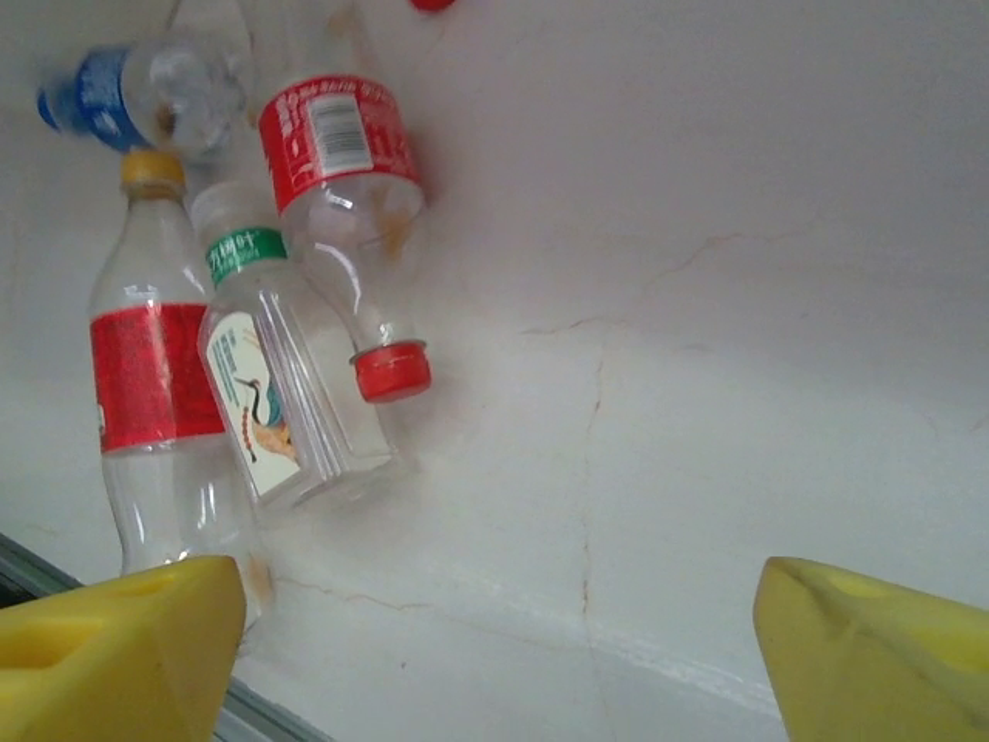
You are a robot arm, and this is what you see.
### Suppose the image is rotated so its right edge becomes the top edge. Would the blue-labelled bottle at pixel <112, 93> be below or above the red-capped bottle at pixel <343, 170>?
below

### From the wrist camera's view, which side of the blue-labelled bottle at pixel <112, 93> faces toward the gripper: left or right?
right

### If a cursor that belongs on the red-capped bottle at pixel <343, 170> sat on the yellow-capped bottle at pixel <155, 387> instead, which way would it be off, left or right?
left

### Suppose you stand behind the camera facing the same way. Which shoulder, left or right, is the yellow-capped bottle at pixel <155, 387> farther from?
right

